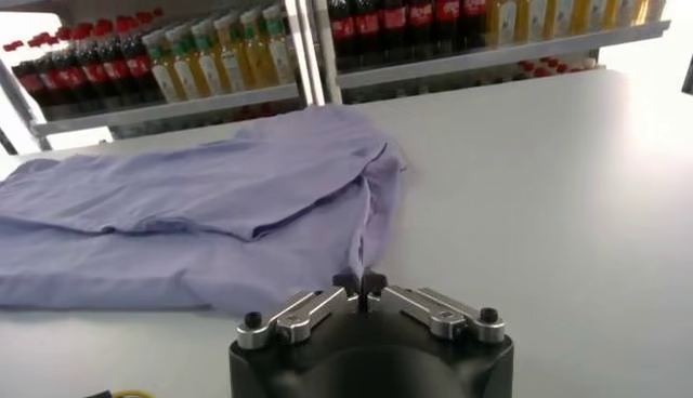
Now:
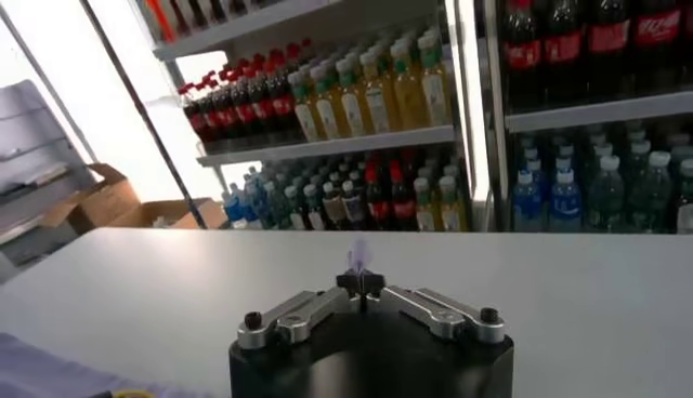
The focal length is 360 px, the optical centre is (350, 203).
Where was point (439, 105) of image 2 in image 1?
[284, 66]
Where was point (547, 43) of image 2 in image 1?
[357, 20]
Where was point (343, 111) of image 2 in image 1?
[202, 72]
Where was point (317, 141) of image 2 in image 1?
[177, 101]
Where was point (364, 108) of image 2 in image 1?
[221, 69]
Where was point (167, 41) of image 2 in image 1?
out of view
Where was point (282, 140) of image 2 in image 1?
[139, 101]
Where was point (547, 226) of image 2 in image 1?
hidden
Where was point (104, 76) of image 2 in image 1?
out of view
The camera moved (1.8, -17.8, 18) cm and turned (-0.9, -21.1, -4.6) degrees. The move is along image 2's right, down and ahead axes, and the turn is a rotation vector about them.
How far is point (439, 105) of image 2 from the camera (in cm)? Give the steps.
Same point in image 1: (284, 66)
Lens distortion: small
Corrected for the turn = (284, 66) rotated by (0.9, 21.1, 4.6) degrees = (430, 59)
Shift in y = 59 − 105 = -46 px
Pixels from centre = 59 − 203 = -144 px
Depth = (focal length × move down − pixels from centre × move ahead) ÷ shift = (360 × (-17.8) − (-144) × 18) ÷ (-46) = (-6408 − (-2592)) ÷ (-46) = -3816 ÷ (-46) = 83.0 cm
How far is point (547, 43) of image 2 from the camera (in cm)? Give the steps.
Same point in image 1: (357, 20)
Lens distortion: small
Corrected for the turn = (357, 20) rotated by (0.9, 21.1, 4.6) degrees = (515, 3)
Shift in y = 3 − 43 = -40 px
Pixels from centre = 3 − 203 = -200 px
Depth = (focal length × move down − pixels from centre × move ahead) ÷ shift = (360 × (-17.8) − (-200) × 18) ÷ (-40) = (-6408 − (-3600)) ÷ (-40) = -2808 ÷ (-40) = 70.2 cm
